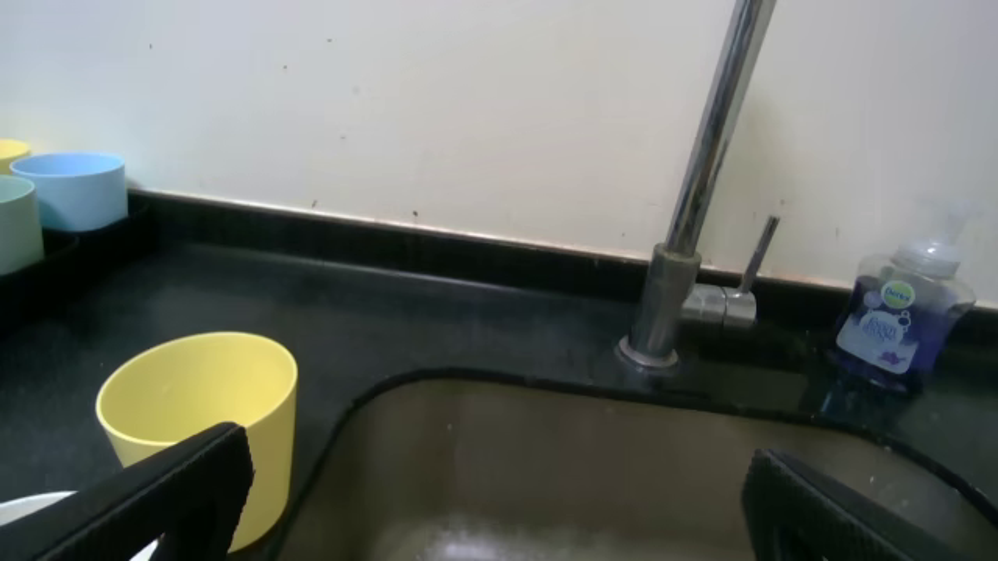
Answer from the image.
| the faucet lateral displacement relative to the gripper | right 10.3 cm |
| the yellow cup seen at x=209, y=379 offset left or right of the fingertips | left 14.3 cm |
| the soap bottle from gripper fingertips | 37.1 cm |
| fingertip approach offset of the faucet | 21.4 cm |
